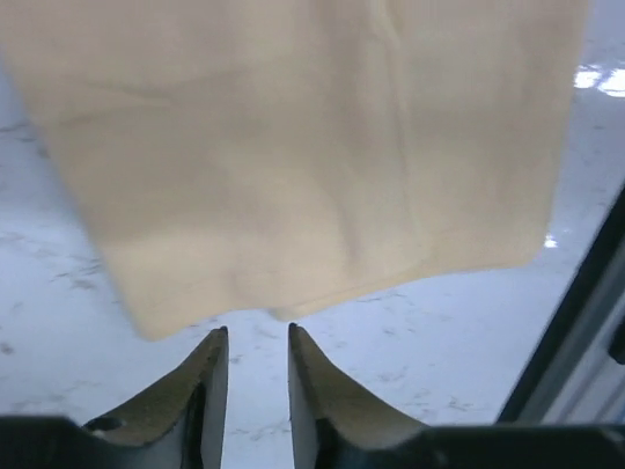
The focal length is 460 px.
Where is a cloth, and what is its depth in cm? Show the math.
Position in the image: (289, 156)
Edge pixels: (58, 169), (557, 169)
Size in pixels = 557 − 58 = 499 px
True size ≈ 23.6 cm
Distance from the camera = focal length × true size / size in pixels = 460 × 23.6 / 499 = 21.8 cm
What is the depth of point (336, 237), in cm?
23.3
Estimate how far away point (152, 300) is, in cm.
24.6
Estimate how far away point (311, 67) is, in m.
0.19
